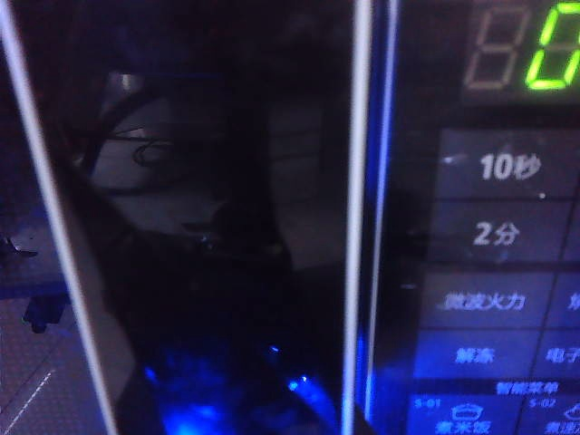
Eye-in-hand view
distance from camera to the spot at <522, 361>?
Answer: 0.097 m
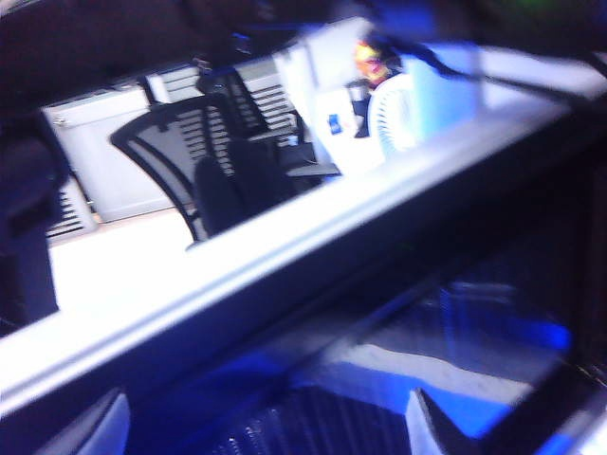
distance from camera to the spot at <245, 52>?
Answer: 0.183 m
